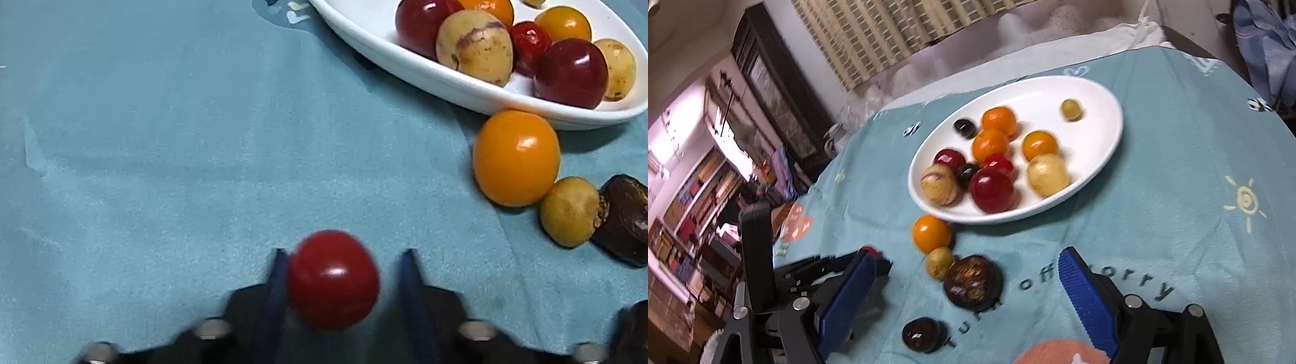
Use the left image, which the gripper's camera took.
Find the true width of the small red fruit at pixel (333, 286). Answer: 2.7 centimetres
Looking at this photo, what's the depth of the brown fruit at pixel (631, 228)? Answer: 12.3 centimetres
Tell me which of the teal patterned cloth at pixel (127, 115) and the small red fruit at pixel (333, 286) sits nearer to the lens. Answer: the small red fruit
